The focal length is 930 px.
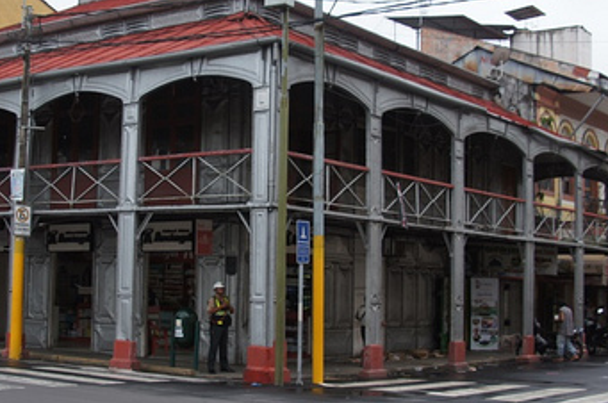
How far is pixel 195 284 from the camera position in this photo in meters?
20.8

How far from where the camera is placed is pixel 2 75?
71.9ft

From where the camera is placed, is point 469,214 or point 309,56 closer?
point 309,56

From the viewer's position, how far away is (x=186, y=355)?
69.3ft

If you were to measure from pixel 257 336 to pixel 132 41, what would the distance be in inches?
319

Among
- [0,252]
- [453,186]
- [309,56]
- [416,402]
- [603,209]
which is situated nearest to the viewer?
[416,402]

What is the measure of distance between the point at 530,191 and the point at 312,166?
758 centimetres

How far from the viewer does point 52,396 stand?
1317 cm

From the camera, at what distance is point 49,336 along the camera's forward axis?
74.8 ft

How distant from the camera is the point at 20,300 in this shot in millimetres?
20415

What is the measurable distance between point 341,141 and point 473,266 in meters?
6.54

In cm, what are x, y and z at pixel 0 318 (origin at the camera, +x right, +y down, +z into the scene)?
(-863, 333, 2616)

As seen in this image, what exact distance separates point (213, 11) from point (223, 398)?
34.6ft

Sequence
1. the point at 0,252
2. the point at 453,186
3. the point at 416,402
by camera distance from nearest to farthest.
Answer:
the point at 416,402, the point at 453,186, the point at 0,252

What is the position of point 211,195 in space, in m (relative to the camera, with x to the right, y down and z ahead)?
(-1.90, -0.13, 19.09)

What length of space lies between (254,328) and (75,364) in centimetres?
480

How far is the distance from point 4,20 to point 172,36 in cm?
1941

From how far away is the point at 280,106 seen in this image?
1742 cm

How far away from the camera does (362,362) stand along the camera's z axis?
66.6 feet

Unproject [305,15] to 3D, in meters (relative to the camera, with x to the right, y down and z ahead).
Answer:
(0.04, -4.32, 21.70)

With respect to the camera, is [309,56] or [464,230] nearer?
[309,56]

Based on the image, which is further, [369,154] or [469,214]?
[469,214]

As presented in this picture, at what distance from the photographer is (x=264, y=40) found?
1726cm
